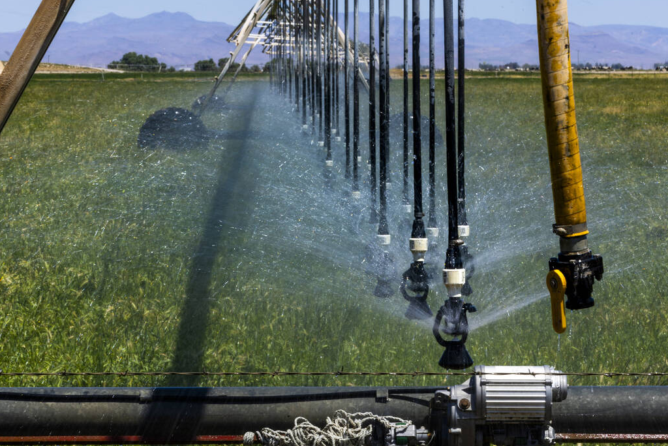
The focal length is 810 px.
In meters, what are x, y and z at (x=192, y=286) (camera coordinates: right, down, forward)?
(-1.30, 0.58, 7.39)

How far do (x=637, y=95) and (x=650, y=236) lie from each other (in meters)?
23.9

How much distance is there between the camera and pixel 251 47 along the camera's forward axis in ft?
73.0

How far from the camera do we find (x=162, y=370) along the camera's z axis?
5606 millimetres

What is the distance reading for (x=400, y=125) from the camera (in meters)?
20.2

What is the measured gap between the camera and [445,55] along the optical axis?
203 inches

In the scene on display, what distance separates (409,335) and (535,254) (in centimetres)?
278

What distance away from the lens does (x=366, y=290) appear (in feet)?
23.9

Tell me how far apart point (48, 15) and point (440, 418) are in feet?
7.71

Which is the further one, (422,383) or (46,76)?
(46,76)

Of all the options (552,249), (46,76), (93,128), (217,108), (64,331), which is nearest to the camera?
(64,331)

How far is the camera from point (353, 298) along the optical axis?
700cm

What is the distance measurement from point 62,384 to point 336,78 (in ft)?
28.4

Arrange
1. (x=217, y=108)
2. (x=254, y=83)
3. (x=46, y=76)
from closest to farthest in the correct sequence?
1. (x=217, y=108)
2. (x=46, y=76)
3. (x=254, y=83)

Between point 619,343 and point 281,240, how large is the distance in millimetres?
4029

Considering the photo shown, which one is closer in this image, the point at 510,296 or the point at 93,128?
the point at 510,296

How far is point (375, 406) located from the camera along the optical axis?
3225mm

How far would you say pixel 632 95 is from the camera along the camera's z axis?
31222 millimetres

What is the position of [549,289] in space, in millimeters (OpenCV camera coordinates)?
(912, 282, 3466)

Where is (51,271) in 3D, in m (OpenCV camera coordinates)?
(-2.69, 0.46, 7.66)

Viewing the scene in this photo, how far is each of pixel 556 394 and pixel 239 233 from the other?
685cm

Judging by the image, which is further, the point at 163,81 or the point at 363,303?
the point at 163,81

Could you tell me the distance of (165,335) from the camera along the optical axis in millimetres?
6176
